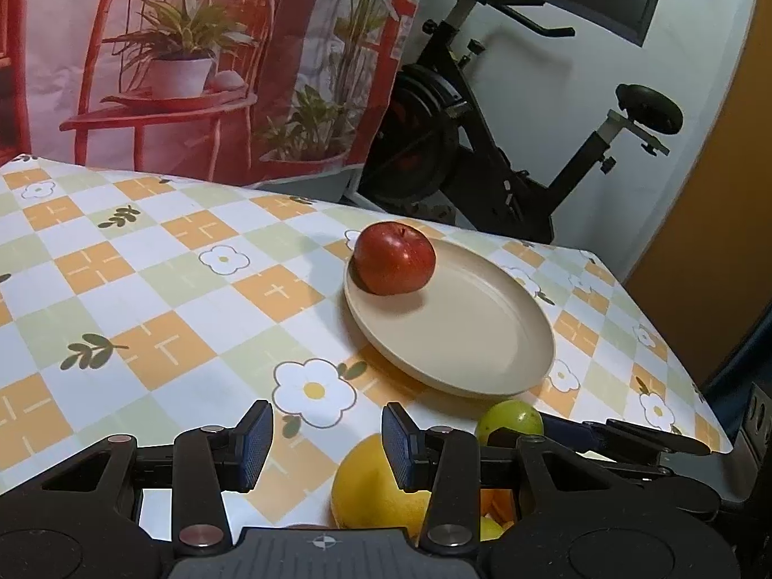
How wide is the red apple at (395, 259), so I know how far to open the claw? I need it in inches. 3
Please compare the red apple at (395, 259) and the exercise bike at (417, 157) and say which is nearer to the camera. red apple
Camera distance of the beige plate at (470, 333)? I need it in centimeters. 35
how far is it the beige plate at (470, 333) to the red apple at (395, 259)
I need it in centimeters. 10
